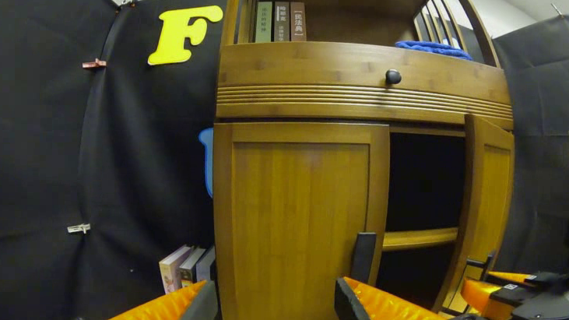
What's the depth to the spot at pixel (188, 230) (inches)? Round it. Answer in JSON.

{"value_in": 32}

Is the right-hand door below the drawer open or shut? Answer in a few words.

It is open

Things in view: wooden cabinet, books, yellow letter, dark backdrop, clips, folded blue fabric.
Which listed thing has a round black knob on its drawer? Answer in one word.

Cabinet

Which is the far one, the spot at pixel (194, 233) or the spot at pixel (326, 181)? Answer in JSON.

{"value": "spot at pixel (194, 233)"}

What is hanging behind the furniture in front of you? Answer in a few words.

Black fabric backdrop

